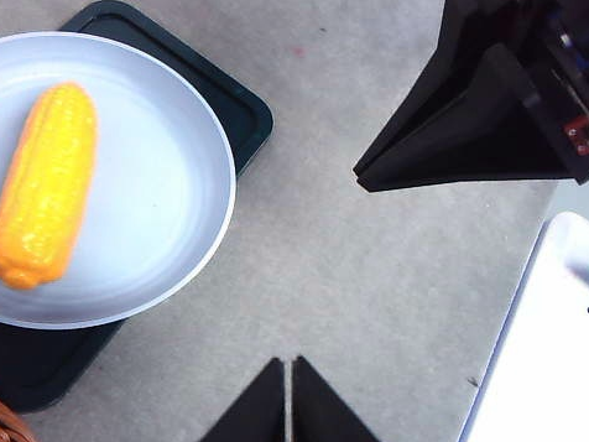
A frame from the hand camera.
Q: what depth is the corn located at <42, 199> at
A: 0.309 m.
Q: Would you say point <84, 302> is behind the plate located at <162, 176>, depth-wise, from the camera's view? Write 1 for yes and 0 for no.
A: 0
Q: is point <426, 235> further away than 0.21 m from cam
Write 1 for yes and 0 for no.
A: 1
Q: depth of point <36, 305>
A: 0.319 m.
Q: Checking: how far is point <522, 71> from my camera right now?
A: 0.179 m.
